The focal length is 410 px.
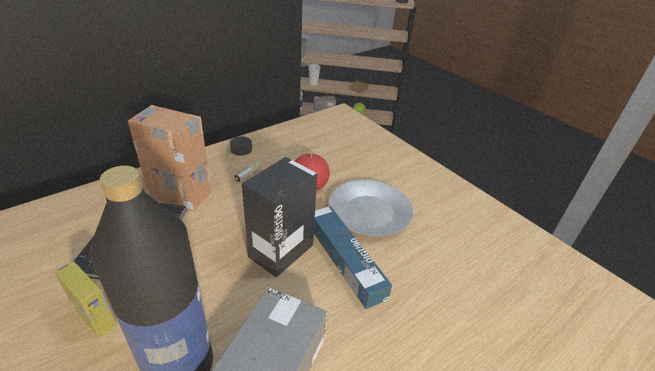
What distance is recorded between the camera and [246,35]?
43.70 inches

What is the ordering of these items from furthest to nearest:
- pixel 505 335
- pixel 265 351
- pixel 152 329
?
pixel 505 335
pixel 265 351
pixel 152 329

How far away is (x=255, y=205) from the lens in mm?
597

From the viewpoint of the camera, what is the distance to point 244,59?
1.146m

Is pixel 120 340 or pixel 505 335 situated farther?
pixel 505 335

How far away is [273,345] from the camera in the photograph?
0.497m

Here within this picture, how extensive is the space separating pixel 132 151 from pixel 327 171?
588 mm

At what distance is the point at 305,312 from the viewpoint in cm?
53.5

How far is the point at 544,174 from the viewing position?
100.83 inches

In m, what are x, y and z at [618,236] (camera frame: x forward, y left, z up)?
(2.156, -1.531, -0.266)

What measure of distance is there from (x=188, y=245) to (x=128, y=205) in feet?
0.266

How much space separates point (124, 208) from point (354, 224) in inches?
18.32

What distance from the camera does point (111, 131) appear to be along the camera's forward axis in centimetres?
102.2

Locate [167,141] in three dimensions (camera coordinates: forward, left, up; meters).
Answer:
(0.683, 0.266, 0.073)

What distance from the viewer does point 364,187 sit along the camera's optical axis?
840 mm

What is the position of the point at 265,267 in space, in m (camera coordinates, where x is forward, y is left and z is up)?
(0.668, 0.101, -0.134)

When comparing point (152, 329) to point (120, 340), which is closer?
point (152, 329)

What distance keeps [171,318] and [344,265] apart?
0.984ft

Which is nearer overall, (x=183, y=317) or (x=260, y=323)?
(x=183, y=317)

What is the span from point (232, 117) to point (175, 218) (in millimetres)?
863

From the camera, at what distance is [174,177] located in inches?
28.79

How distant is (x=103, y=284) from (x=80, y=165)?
76.7 centimetres

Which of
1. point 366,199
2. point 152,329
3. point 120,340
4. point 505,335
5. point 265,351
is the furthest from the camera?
point 366,199
